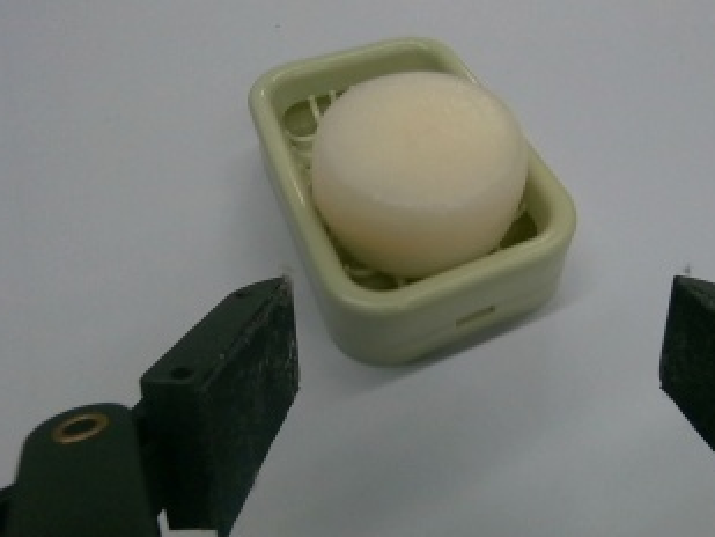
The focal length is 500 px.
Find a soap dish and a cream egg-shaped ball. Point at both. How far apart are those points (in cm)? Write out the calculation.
Soap dish: at (394, 318), depth ≈ 14.4 cm
Cream egg-shaped ball: at (419, 144), depth ≈ 15.0 cm
Offset across the image ≈ 5.2 cm
Depth offset = 15.0 - 14.4 = 0.6 cm
Total distance = √(offset across the image² + depth offset²) = √(5.2² + 0.6²) = 5.2 cm
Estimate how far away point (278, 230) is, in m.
0.195
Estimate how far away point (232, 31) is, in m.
0.267
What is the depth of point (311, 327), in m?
0.172
